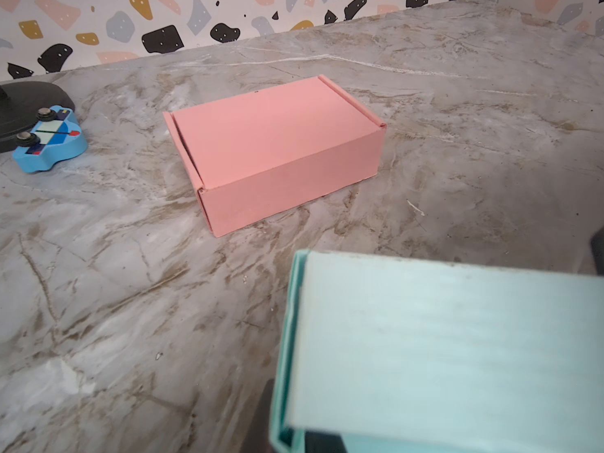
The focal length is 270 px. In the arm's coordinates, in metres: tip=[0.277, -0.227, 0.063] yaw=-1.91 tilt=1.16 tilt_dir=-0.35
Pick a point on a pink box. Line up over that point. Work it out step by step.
Pink box: pixel (276, 146)
Where the gripper would land: (287, 426)
Error right in the picture ≈ -0.009 m
Error up in the picture ≈ 0.157 m
Picture right, in the arm's axes = (cos(yaw), sin(yaw)) = (cos(-1.91), sin(-1.91)) = (-0.333, -0.943)
Picture up, in the arm's axes = (-sin(yaw), cos(yaw)) = (0.943, -0.333)
Move = error right · picture right + error up · picture up = -0.009 · (-0.333, -0.943) + 0.157 · (0.943, -0.333) = (0.151, -0.044) m
New position = tip + move = (0.277, -0.227) + (0.151, -0.044) = (0.428, -0.271) m
Distance to move = √(0.151² + (-0.044)²) = 0.157 m
Already lined up (within 0.02 m)? 0.157 ≥ 0.02, so no
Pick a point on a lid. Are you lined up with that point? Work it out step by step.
Lid: pixel (248, 132)
Where the gripper would land: (287, 426)
Error right in the picture ≈ -0.031 m
Error up in the picture ≈ 0.174 m
Picture right, in the arm's axes = (cos(yaw), sin(yaw)) = (cos(-1.91), sin(-1.91)) = (-0.333, -0.943)
Picture up, in the arm's axes = (-sin(yaw), cos(yaw)) = (0.943, -0.333)
Move = error right · picture right + error up · picture up = -0.031 · (-0.333, -0.943) + 0.174 · (0.943, -0.333) = (0.174, -0.029) m
New position = tip + move = (0.277, -0.227) + (0.174, -0.029) = (0.451, -0.256) m
Distance to move = √(0.174² + (-0.029)²) = 0.176 m
Lined up (within 0.02 m)? 0.176 ≥ 0.02, so no
